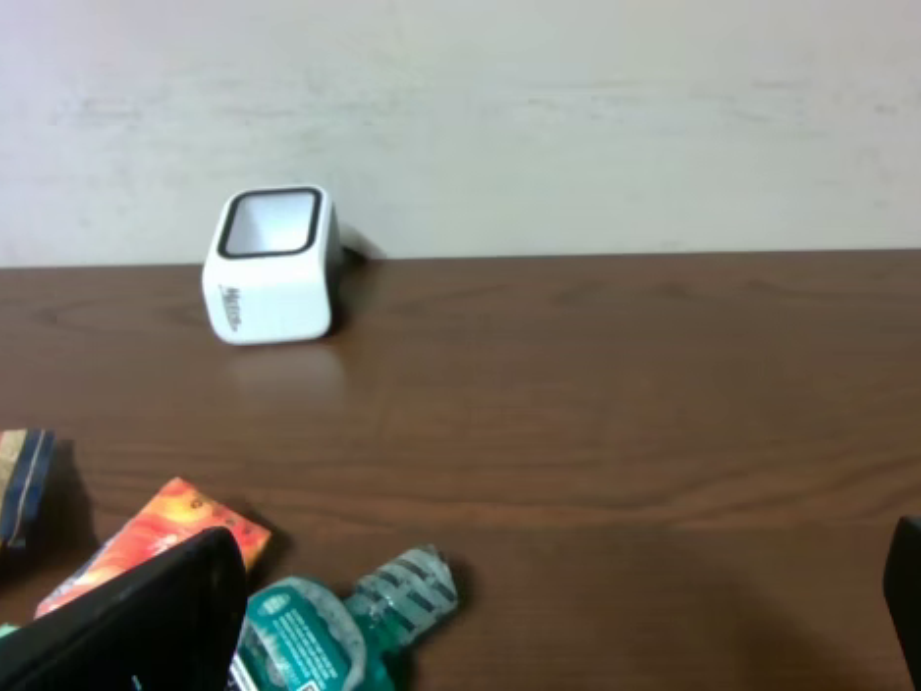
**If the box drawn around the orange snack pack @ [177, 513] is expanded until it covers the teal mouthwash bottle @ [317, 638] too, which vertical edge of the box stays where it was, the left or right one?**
left

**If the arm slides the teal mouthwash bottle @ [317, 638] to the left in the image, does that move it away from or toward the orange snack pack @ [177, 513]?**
toward

